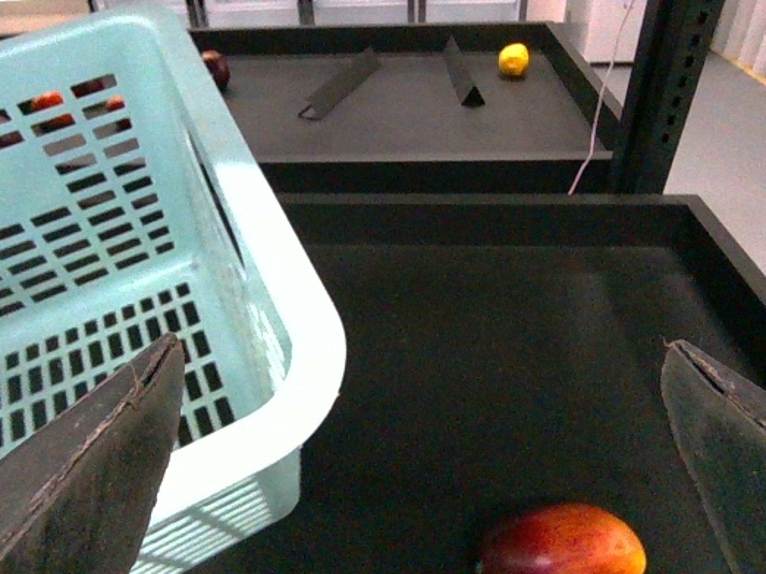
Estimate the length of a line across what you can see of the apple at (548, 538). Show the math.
Actual span ≈ 11.1 cm
Endpoints: (483, 538), (639, 538)
Span in the image = 639 - 483 = 156 px
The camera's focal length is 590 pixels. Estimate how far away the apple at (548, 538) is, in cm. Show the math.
Distance = focal length · actual span / span in the image = 590 · 11.1 / 156 = 42.0 cm
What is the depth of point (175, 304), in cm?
42.7
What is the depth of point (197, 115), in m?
0.265
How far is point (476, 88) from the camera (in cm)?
120.1
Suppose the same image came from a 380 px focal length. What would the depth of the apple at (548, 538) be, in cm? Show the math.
Distance = focal length · actual span / span in the image = 380 · 11.1 / 156 = 27.0 cm
